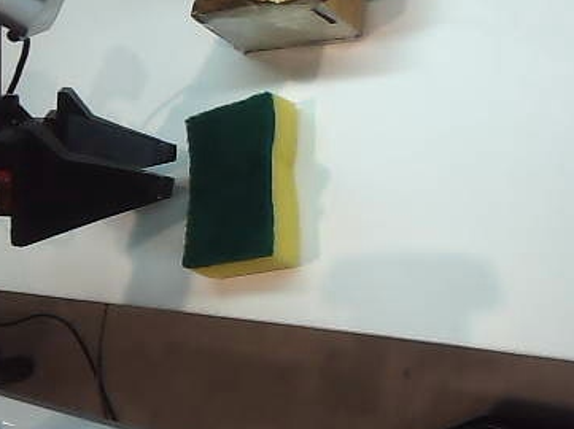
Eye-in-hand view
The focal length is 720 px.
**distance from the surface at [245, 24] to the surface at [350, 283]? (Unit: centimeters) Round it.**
That's roughly 17 centimeters.

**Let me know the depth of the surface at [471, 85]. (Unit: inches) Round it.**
Maybe 15 inches.

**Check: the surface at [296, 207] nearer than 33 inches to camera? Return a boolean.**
True

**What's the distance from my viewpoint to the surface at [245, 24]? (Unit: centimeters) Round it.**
45 centimeters from the camera.

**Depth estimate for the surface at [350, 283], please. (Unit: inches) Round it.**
Depth: 16 inches.

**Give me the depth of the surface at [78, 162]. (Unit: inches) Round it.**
It's about 15 inches away.

